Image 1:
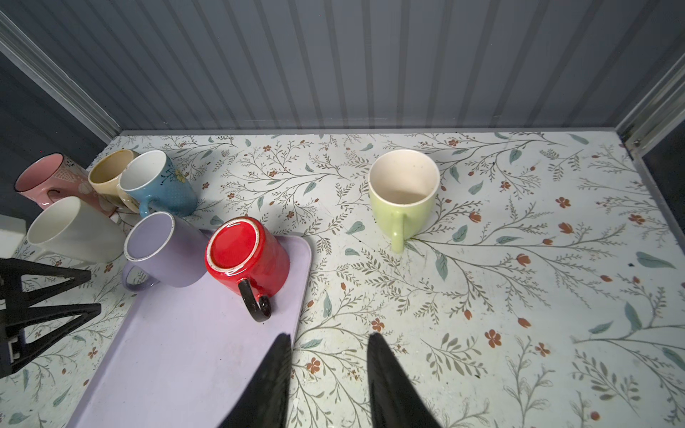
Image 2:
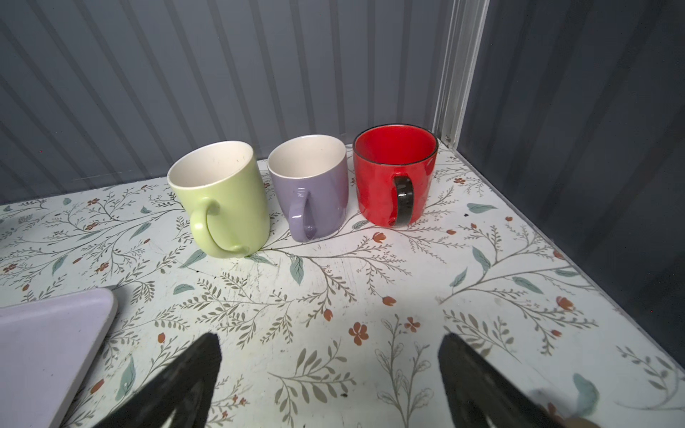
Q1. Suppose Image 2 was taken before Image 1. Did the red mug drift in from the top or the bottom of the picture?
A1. the top

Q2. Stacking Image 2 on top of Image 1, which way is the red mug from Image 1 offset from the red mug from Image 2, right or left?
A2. left

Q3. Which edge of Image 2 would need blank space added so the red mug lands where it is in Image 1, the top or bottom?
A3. top

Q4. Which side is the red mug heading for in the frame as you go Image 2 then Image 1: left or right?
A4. left

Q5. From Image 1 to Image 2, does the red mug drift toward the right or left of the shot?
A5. right

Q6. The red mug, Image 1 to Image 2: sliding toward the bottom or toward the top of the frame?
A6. toward the top

